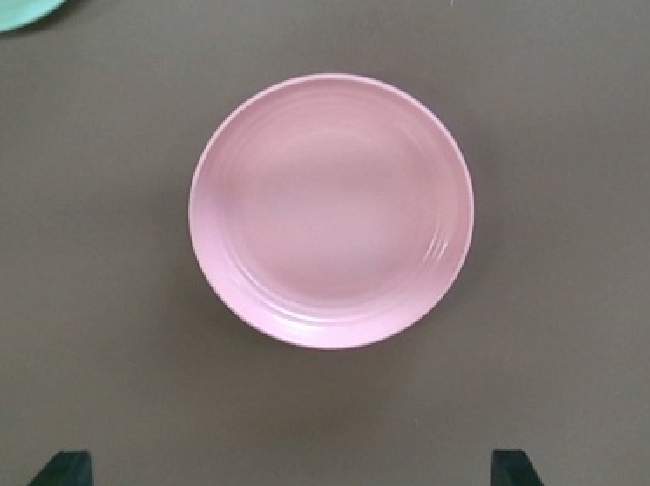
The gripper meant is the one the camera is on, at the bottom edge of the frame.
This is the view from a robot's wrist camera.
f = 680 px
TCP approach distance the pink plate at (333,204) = 0.332 m
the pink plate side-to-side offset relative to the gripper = right by 0.008 m
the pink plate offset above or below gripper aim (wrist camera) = up by 0.038 m
